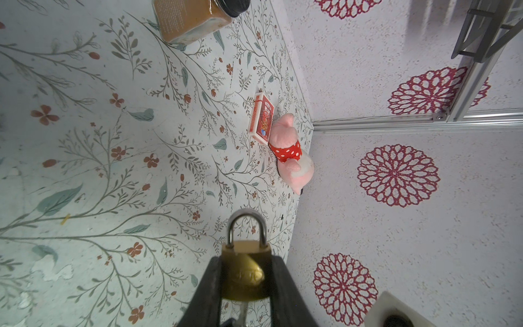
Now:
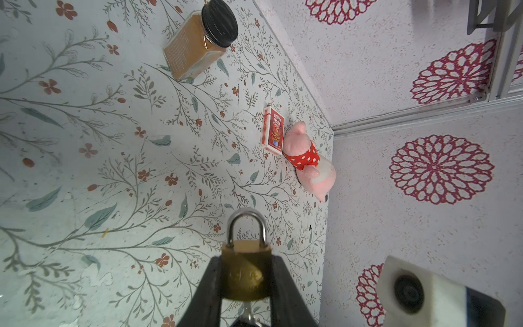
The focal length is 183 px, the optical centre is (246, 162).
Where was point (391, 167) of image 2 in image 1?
[359, 168]
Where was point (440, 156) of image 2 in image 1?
[401, 164]
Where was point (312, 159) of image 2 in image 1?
[295, 153]
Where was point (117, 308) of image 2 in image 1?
[77, 303]
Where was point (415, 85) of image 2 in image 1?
[393, 96]
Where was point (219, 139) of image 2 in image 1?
[207, 121]
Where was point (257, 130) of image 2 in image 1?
[246, 116]
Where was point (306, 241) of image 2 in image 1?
[277, 230]
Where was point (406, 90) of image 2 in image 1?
[385, 98]
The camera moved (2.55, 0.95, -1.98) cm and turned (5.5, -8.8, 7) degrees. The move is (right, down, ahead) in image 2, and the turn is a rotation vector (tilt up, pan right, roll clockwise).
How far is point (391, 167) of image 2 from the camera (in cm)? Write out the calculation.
In image 1: (359, 168)
Lens distortion: small
Corrected for the turn = (359, 168) rotated by (-5.5, 8.8, -7) degrees = (404, 170)
Shift in x = 404 - 391 = 13 px
Pixels from centre = 404 - 246 = 158 px
Depth = (focal length * move right - pixels from centre * move ahead) / shift = (183 * 2.55 - 158 * (-1.98)) / 13 = (466.65 - (-312.84)) / 13 = 779.49 / 13 = 60.0 cm
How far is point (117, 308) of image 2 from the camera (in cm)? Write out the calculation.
In image 1: (77, 303)
Lens distortion: small, but non-square pixels can throw off triangulation
Estimated depth: about 19.6 cm
